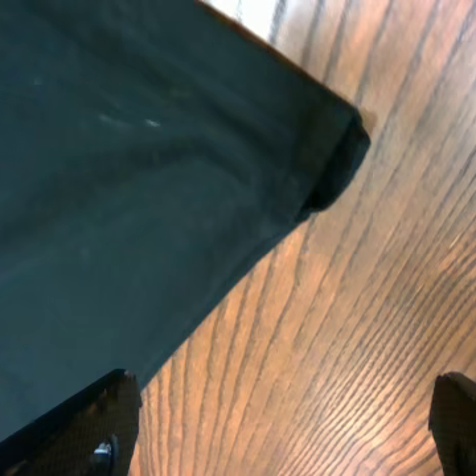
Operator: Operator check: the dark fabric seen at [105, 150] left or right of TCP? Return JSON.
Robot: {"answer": "left"}
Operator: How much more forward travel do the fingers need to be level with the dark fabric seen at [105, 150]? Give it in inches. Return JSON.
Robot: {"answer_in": 3.7}
